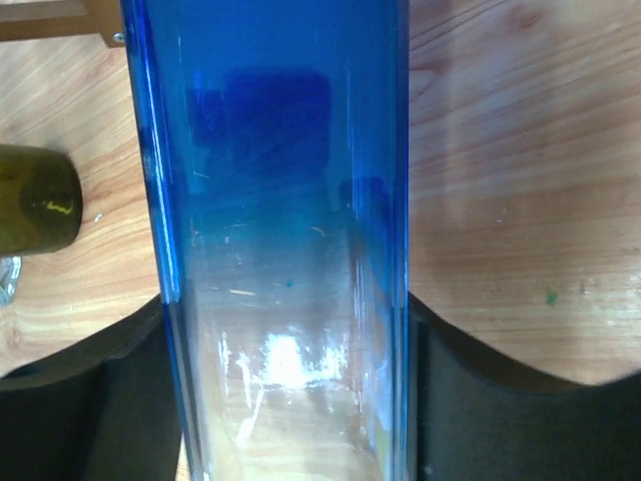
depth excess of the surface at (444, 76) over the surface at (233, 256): 5.4cm
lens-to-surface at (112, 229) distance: 27.1cm
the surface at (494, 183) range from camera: 14.4cm
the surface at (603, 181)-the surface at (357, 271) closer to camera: the surface at (357, 271)
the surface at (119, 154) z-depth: 25.9cm
